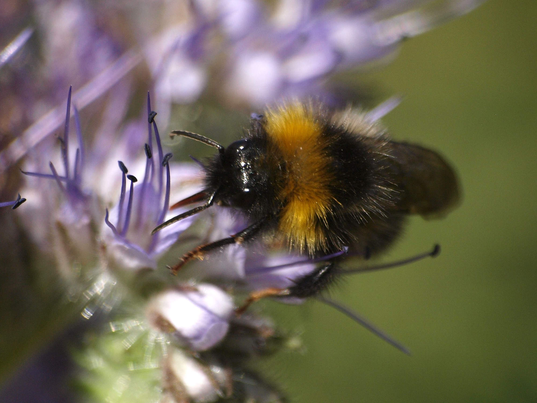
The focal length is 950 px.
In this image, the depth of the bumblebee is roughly 3.9 cm.
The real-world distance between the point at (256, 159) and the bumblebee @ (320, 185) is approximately 0.3 cm.
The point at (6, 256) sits 4.3 cm from the camera.
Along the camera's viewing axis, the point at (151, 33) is 5.3 cm out.
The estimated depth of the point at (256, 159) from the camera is 3.9 cm.
